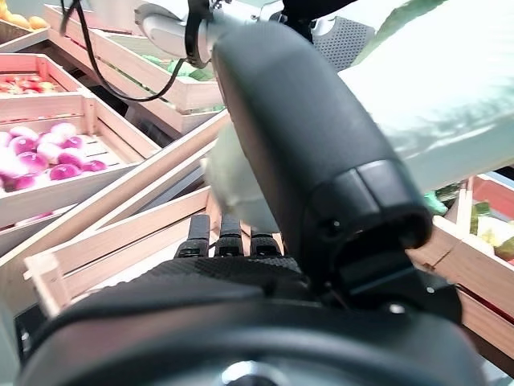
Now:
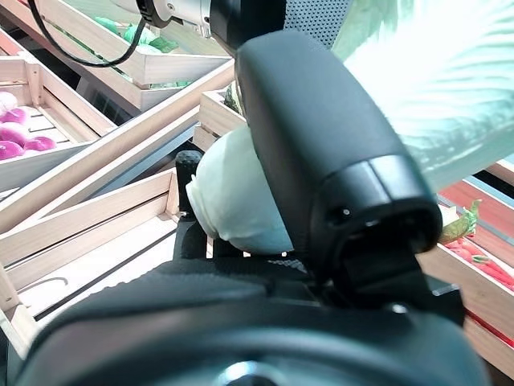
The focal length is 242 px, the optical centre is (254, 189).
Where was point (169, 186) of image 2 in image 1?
[206, 203]
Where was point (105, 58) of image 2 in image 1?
[151, 89]
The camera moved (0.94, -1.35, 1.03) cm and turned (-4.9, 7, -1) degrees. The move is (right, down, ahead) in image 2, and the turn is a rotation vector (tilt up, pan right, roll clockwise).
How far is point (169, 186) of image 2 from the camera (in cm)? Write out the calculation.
Match in image 1: (206, 203)
Lens distortion: small
With the camera's turn undone = (206, 203) rotated by (4.9, -7, 1) degrees = (174, 181)
Shift in x = 174 − 169 = 5 px, too small to triangulate
Depth by eye ≈ 56.6 cm
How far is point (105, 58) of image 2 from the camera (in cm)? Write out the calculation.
Match in image 1: (151, 89)
Lens distortion: small
With the camera's turn undone = (151, 89) rotated by (4.9, -7, 1) degrees = (111, 54)
Shift in x = 111 − 105 = 6 px, too small to triangulate
Depth by eye ≈ 57.2 cm
